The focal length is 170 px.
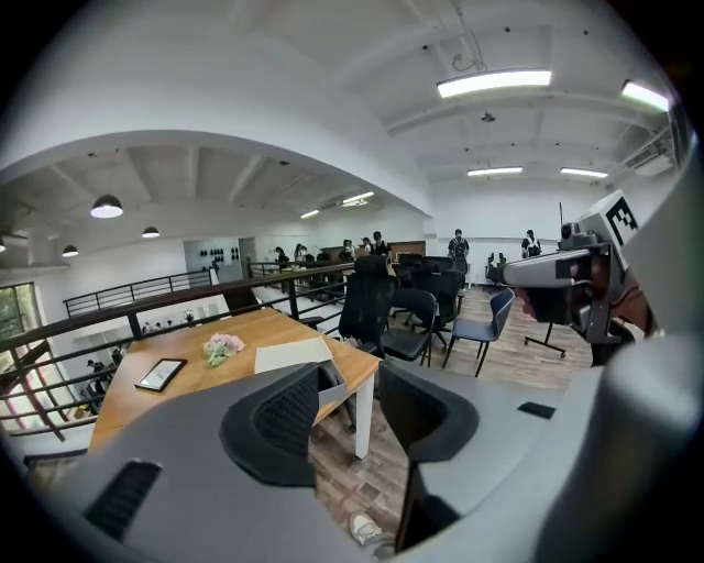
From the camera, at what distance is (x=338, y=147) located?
5.264ft

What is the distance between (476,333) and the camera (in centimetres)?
116.9

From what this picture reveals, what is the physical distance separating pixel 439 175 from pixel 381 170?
2.641 meters

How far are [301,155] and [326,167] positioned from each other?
348 mm

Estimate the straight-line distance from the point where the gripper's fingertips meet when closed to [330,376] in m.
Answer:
0.429

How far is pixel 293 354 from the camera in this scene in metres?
0.511

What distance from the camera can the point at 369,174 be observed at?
2.040 m

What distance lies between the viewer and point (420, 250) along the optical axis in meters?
4.801

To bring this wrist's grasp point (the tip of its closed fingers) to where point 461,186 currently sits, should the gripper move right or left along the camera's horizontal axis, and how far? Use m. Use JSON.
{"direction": "right", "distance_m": 3.018}

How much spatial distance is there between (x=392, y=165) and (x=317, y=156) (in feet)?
5.486

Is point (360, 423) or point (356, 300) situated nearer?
point (360, 423)

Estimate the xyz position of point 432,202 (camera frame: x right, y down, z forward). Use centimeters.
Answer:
(235.6, -223.1, 415.0)

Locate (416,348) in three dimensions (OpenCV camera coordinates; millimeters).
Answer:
(531, 527, 1214)

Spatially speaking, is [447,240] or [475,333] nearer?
[475,333]

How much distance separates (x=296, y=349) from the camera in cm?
54.0

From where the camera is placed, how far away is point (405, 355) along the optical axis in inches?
45.74

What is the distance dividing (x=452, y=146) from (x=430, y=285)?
328.3 cm

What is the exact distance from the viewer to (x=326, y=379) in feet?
1.510

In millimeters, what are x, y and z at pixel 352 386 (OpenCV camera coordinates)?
(10, 317, 453)

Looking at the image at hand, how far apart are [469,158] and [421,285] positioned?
3.594 m

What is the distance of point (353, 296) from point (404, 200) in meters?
2.505

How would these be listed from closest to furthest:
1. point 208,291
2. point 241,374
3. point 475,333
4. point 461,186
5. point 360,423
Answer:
point 241,374
point 360,423
point 208,291
point 475,333
point 461,186

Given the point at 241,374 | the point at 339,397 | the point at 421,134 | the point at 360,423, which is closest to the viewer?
the point at 339,397

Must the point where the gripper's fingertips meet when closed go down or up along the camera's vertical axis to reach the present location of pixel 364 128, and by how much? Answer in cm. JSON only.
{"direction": "up", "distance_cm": 229.7}

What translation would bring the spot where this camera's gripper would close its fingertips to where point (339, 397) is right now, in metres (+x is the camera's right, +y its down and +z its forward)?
(-0.035, 0.262, 0.289)

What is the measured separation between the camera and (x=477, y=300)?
2960 millimetres
